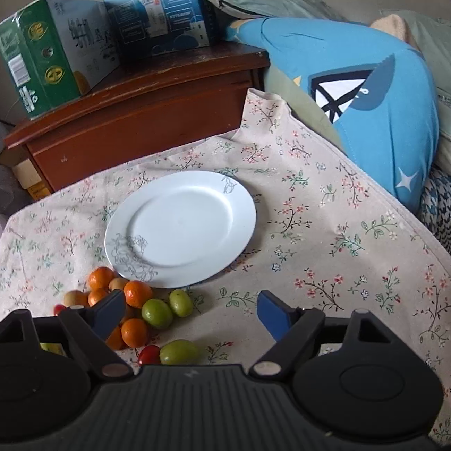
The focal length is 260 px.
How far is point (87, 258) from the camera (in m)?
0.347
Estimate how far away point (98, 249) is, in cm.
35.6
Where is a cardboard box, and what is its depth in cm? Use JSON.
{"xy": [58, 49], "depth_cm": 28.5}
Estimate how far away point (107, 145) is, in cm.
44.1
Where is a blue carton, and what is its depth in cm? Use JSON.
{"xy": [146, 27], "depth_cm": 46.6}
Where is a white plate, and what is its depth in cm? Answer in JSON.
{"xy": [187, 224], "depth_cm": 34.6}
